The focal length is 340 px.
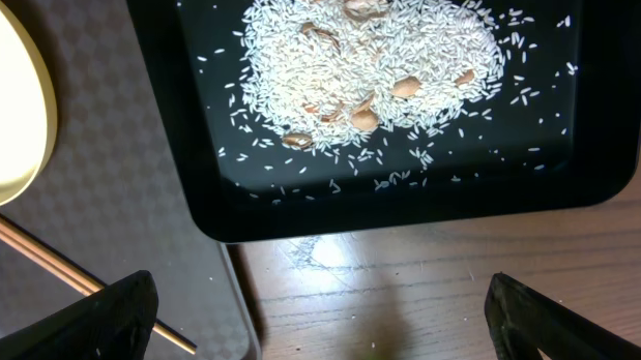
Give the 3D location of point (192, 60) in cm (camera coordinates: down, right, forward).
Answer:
(-8.3, -8.9, 23.0)

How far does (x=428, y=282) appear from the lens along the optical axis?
0.896ft

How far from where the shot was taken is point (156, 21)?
0.204 metres

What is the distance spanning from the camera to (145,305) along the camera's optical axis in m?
0.089

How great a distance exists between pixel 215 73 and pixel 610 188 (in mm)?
256

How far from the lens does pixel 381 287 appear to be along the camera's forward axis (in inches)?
10.96

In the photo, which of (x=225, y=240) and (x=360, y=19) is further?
(x=225, y=240)

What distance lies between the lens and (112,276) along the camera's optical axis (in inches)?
11.66

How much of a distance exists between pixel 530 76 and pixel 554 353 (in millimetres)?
194

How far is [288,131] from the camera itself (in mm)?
239

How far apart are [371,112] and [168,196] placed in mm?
170

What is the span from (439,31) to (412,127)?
0.062 meters

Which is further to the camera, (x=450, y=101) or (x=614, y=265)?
(x=614, y=265)

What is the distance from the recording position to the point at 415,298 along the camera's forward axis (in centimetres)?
27.9

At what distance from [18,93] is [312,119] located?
0.223m

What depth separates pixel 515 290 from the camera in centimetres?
8.5

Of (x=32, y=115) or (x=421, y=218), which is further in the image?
(x=32, y=115)

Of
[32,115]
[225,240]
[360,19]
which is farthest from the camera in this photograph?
[32,115]

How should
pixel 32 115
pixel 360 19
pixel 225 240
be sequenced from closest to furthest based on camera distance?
pixel 360 19 → pixel 225 240 → pixel 32 115

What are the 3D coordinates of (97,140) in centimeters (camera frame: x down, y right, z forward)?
(-3.1, -17.2, 25.6)

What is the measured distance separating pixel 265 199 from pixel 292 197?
0.83 inches

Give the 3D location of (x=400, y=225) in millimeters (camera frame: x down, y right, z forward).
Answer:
(29, 51, 217)

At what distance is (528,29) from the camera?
20.4cm
